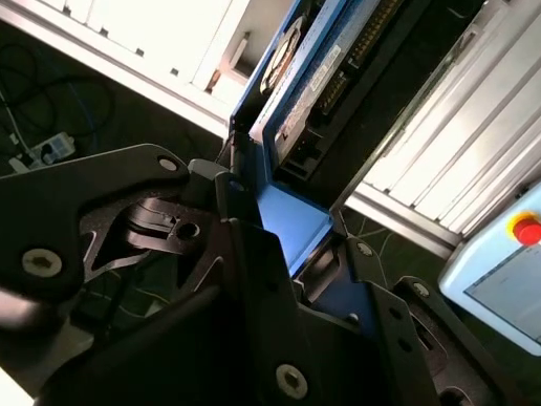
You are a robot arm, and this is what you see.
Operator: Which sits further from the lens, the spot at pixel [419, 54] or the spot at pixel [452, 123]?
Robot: The spot at pixel [452, 123]
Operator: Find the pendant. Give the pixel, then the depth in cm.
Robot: [518, 278], 52 cm
